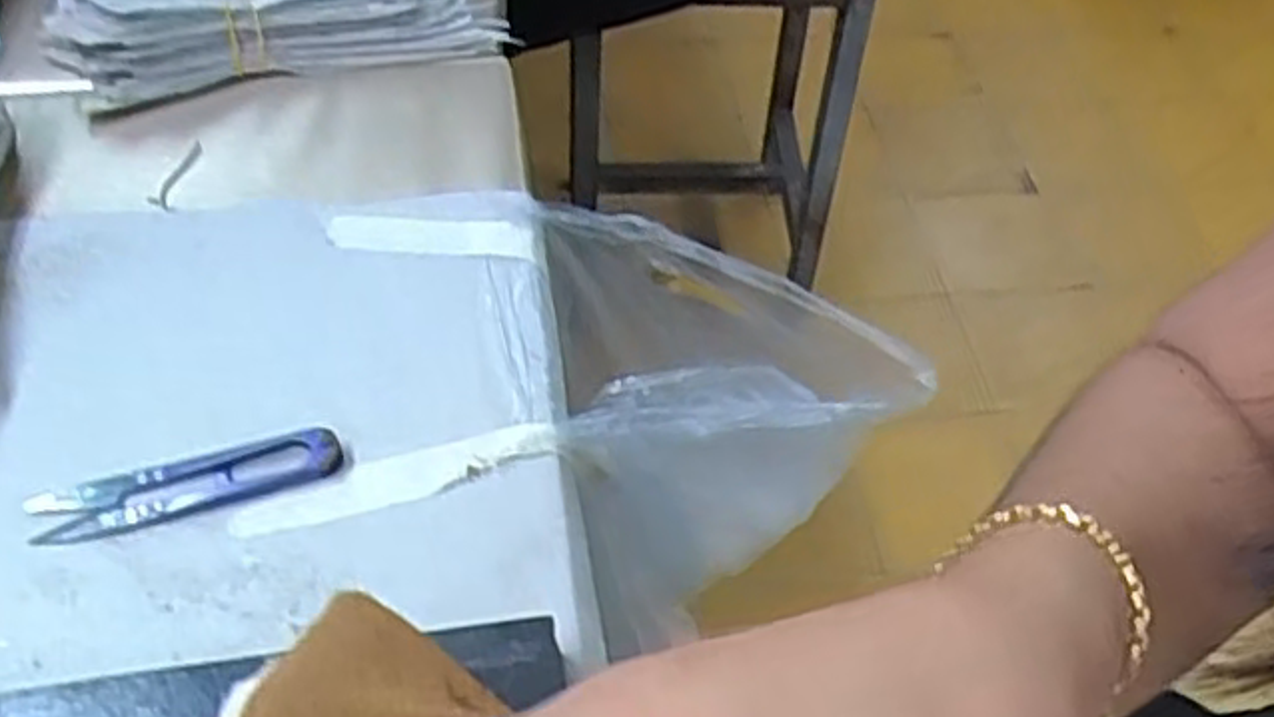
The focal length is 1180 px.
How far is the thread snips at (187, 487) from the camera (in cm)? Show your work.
Endpoints: (30, 536), (346, 458)
Actual size ≈ 11.2 cm
Apparent size = √((346 − 30)² + (536 − 458)²) = 325 px
Depth = focal length × actual size / apparent size = 1180 × 11.2 / 325 = 40.7 cm
